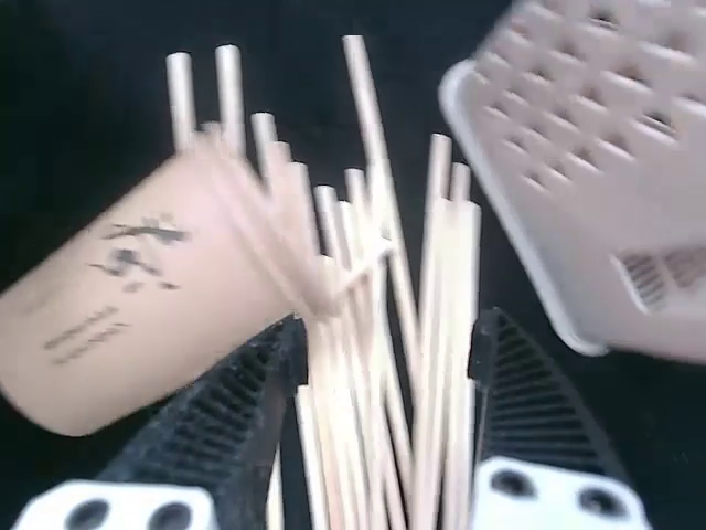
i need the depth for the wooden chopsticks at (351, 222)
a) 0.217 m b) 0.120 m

a) 0.217 m

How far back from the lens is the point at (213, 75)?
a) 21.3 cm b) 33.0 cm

a) 21.3 cm

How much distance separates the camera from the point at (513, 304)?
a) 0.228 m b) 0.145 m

a) 0.228 m

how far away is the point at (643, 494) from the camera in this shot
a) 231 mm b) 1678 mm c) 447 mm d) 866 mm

a) 231 mm

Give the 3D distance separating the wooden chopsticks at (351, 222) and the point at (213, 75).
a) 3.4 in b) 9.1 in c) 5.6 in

a) 3.4 in

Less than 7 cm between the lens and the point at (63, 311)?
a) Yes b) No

b) No

